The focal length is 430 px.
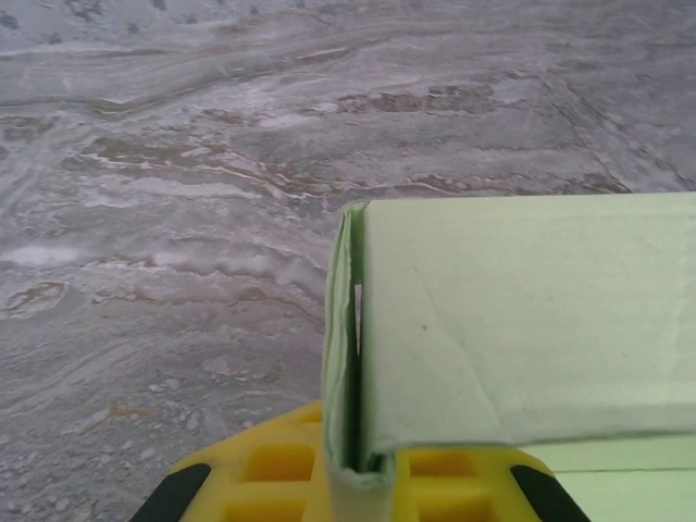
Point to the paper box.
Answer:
(522,326)

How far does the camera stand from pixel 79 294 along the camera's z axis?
0.175 metres

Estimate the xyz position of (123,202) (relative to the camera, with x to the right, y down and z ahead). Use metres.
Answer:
(-0.116, -0.030, 0.215)

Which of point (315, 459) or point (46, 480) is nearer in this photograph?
point (315, 459)

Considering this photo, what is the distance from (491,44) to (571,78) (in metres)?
0.084

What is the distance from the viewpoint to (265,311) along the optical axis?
0.173 meters

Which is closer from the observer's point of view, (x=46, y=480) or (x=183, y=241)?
(x=46, y=480)

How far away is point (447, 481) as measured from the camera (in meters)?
0.058

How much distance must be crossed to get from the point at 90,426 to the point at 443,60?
348 millimetres

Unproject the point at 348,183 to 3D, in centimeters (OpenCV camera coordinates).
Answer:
(-0.3, -4.3, 23.3)

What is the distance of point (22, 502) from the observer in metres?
0.123

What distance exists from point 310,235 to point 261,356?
67mm

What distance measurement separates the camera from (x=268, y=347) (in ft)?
0.531

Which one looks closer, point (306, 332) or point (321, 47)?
point (306, 332)

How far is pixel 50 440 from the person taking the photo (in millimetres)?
135

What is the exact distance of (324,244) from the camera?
20.1 cm

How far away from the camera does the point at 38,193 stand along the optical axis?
217 millimetres

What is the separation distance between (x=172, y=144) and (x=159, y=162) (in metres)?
0.019
